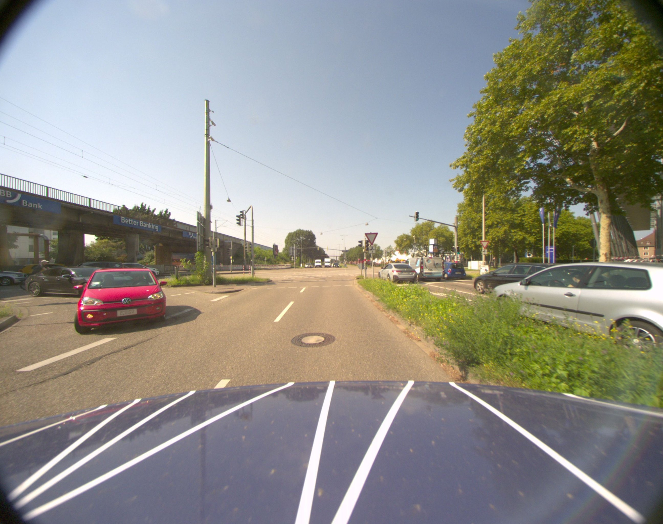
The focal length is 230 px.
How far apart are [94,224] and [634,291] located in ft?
113

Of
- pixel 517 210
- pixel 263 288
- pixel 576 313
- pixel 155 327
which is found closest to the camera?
pixel 576 313

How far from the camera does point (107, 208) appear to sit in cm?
2307

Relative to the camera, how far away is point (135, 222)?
84.8ft

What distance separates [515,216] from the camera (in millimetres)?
39499

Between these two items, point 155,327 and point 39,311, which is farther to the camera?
point 39,311

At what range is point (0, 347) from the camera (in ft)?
16.5

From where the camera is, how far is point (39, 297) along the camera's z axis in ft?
36.4

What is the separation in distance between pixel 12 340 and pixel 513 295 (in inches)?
470

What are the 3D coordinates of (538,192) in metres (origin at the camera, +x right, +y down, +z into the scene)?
(13.22, -4.65, 14.95)

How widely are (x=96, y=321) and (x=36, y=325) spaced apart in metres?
3.79

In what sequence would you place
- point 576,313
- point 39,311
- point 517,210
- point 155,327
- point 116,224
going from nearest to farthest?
point 576,313 < point 155,327 < point 39,311 < point 116,224 < point 517,210

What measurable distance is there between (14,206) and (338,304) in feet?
78.4

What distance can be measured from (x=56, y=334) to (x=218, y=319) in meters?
3.74

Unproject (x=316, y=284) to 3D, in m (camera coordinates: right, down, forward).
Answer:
(-1.18, 1.43, 16.87)

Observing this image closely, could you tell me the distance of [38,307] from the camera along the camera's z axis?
9.34 meters

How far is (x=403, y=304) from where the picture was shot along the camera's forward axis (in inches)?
273

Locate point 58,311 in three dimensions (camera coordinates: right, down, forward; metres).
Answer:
(-10.19, 1.74, 8.66)

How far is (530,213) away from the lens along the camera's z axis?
39910 mm

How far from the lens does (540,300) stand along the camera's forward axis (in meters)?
4.89

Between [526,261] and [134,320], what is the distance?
36.6 m

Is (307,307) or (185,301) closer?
(307,307)

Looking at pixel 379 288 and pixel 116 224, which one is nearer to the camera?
pixel 379 288
